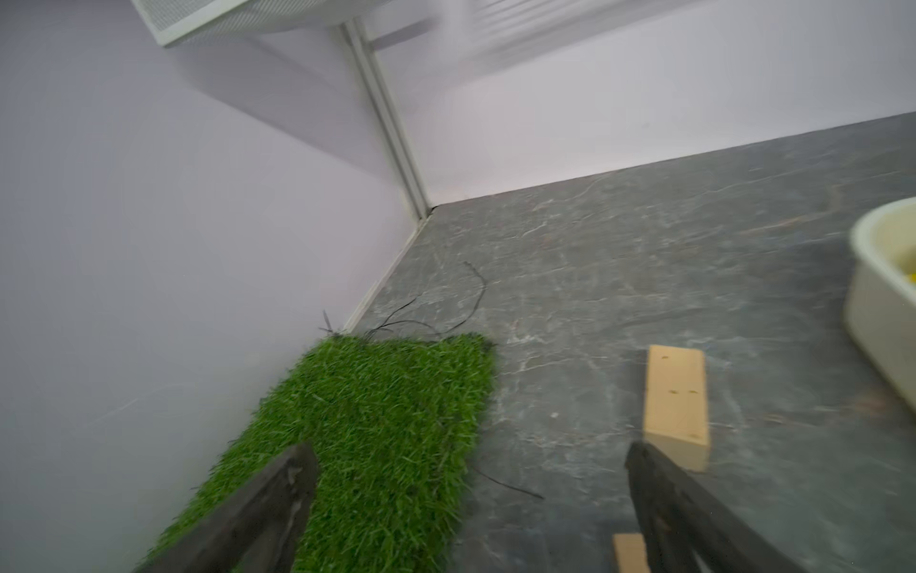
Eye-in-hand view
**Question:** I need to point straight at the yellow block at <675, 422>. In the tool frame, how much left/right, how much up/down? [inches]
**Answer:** right: 4.5 inches, down: 2.1 inches

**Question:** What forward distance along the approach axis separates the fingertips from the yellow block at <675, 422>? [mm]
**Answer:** 61 millimetres

